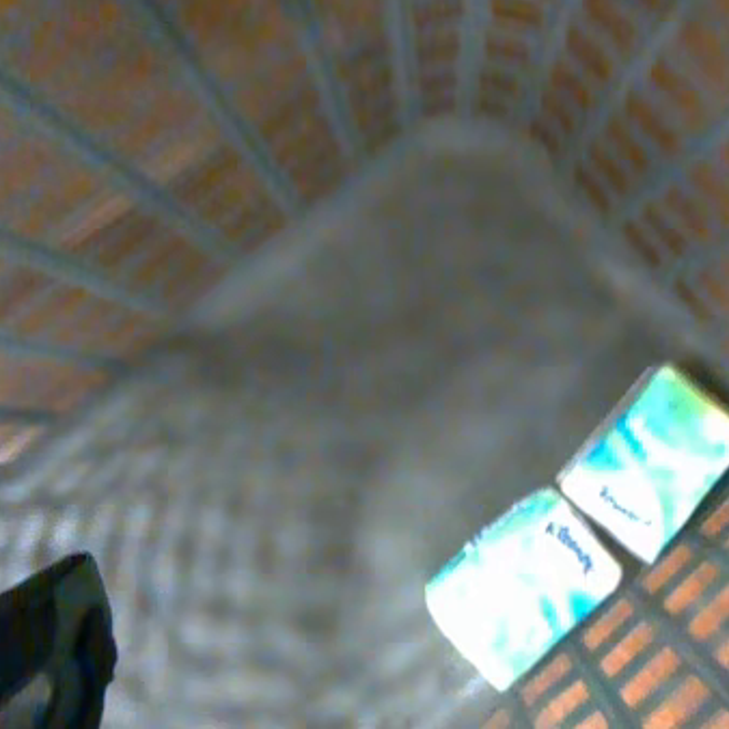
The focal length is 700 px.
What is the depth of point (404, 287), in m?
0.341
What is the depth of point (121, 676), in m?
0.326
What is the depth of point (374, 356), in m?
0.339
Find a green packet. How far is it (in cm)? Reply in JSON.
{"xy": [533, 574], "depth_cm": 31.6}
